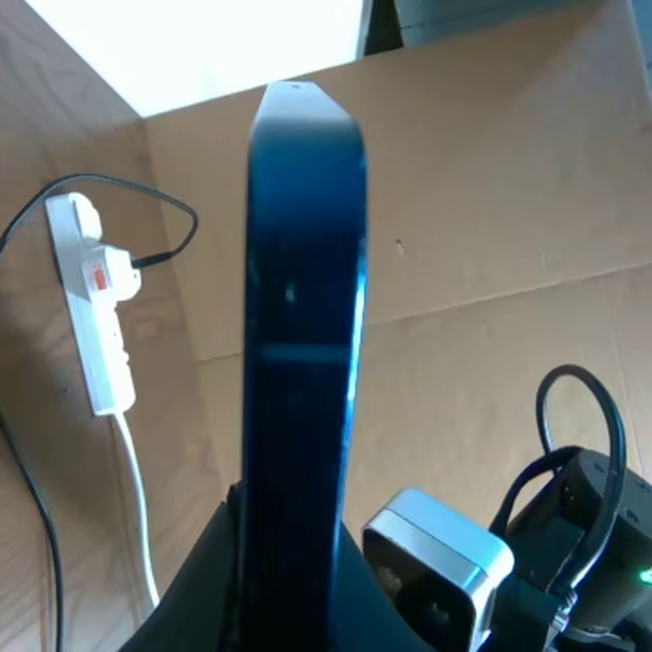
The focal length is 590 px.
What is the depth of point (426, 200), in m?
0.905
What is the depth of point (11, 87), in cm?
51.8
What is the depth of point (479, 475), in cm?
92.8
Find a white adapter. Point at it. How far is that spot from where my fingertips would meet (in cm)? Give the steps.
Where the fingertips would meet: pixel (275, 535), depth ≈ 9.5 cm
White adapter: pixel (98, 274), depth ≈ 52.4 cm
Forward = object depth − fingertip depth = 52.4 − 9.5 = 42.9 cm
Right of the fingertips ≈ -16.2 cm
Down from the fingertips ≈ -8.0 cm
Total distance = √(forward² + right² + down²) = √(42.9² + (-16.2)² + (-8.0)²) = 46.5 cm
